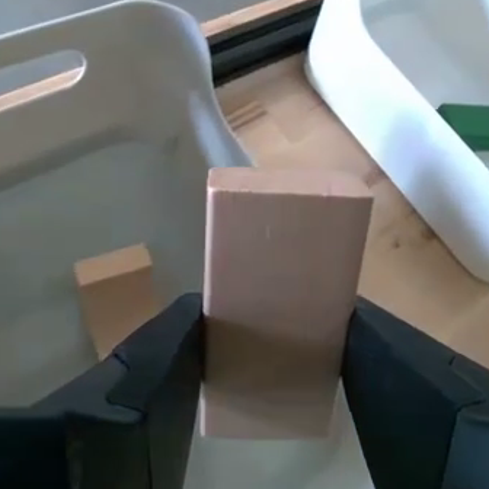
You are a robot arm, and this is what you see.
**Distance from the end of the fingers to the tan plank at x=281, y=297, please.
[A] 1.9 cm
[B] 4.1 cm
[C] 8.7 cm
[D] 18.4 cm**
[A]

